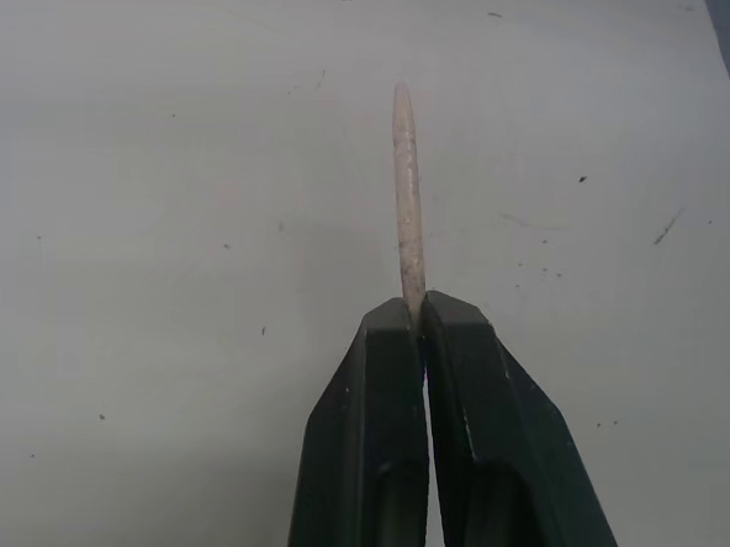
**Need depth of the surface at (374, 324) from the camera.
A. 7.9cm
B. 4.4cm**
A

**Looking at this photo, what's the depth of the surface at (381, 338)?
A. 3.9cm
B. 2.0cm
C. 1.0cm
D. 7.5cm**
D

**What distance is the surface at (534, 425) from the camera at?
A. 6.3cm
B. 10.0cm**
A

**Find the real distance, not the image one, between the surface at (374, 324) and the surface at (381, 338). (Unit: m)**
0.005m

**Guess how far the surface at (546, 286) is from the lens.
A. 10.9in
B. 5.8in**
B

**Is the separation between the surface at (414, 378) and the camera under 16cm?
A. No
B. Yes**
B

